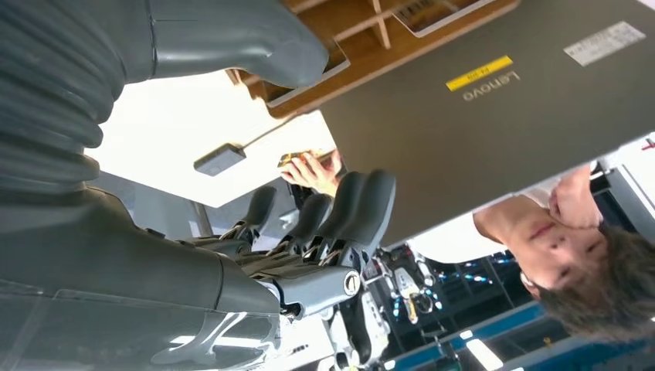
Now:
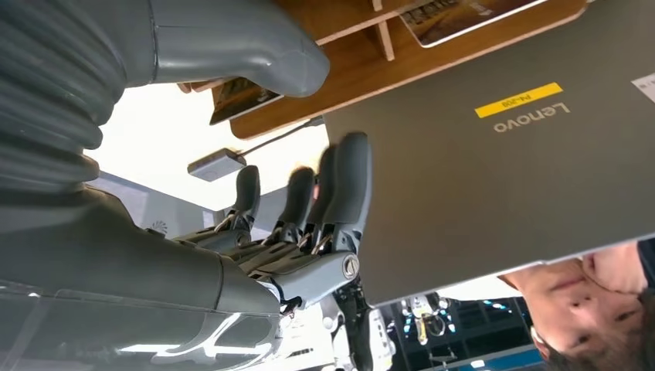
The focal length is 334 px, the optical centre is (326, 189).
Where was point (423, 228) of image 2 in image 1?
[417, 182]
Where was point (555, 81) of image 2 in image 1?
[506, 54]
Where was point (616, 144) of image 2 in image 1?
[556, 100]
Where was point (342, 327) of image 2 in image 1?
[338, 313]
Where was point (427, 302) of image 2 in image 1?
[413, 282]
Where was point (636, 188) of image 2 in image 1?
[572, 130]
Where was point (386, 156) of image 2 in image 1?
[378, 130]
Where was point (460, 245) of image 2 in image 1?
[448, 190]
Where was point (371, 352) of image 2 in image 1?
[368, 333]
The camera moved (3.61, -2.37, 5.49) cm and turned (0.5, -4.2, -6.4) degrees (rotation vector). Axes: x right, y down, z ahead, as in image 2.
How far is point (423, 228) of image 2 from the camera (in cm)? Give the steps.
Same point in image 1: (417, 182)
Lens distortion: small
With the camera's turn undone = (417, 182) rotated by (-0.5, 4.2, 6.4) degrees = (444, 197)
Disparity in y = 197 - 228 = -31 px
Pixels from centre = 197 - 189 = 8 px
Depth = (focal length × move down - pixels from centre × move ahead) / disparity = (334 × (-2.37) - 8 × 5.49) / (-31) = (-791.58 - 43.92) / (-31) = -835.5 / (-31) = 27.0 cm
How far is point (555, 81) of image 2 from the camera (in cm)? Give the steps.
Same point in image 1: (506, 54)
Lens distortion: small
With the camera's turn undone = (506, 54) rotated by (-0.5, 4.2, 6.4) degrees = (553, 74)
Disparity in y = 74 - 81 = -7 px, too small to triangulate
Estimated depth ≈ 29.4 cm
